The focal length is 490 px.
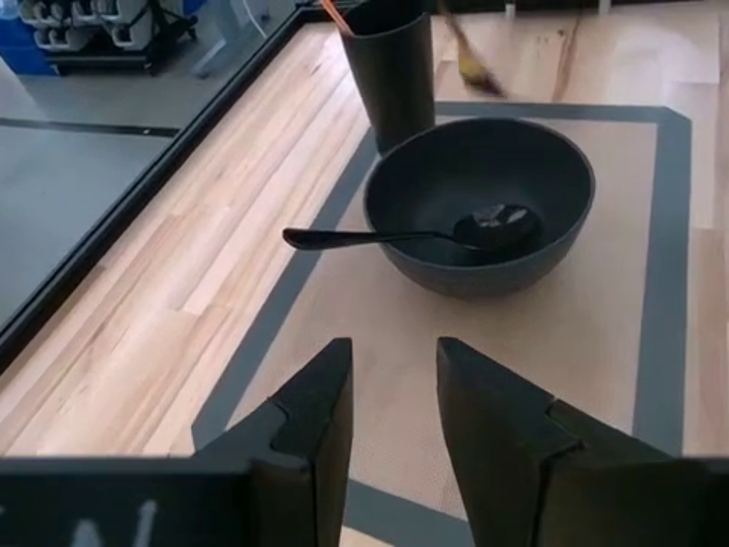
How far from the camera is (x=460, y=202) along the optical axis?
39.9 cm

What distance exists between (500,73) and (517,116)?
86 millimetres

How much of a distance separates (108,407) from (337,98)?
1.370 feet

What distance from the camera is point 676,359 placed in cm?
30.5

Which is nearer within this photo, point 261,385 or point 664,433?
point 664,433

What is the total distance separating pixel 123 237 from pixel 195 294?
138 millimetres

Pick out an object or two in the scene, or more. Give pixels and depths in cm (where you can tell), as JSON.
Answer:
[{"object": "dark bowl", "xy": [477, 201], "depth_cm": 39.7}, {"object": "dark spoon", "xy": [365, 237]}]

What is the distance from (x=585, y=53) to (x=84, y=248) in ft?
1.865

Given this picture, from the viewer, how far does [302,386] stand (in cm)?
7.9

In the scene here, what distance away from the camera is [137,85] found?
9.347ft

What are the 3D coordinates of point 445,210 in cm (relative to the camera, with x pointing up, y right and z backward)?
(5.1, 6.5, -39.8)

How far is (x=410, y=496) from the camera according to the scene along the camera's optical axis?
28.6cm

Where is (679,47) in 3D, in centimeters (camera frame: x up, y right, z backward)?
(23.4, 32.7, -51.5)

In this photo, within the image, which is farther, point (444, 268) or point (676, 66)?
point (676, 66)

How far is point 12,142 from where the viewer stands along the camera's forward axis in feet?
8.853

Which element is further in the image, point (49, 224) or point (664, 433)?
point (49, 224)

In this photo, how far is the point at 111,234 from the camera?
50.2 cm

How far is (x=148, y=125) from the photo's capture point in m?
2.514
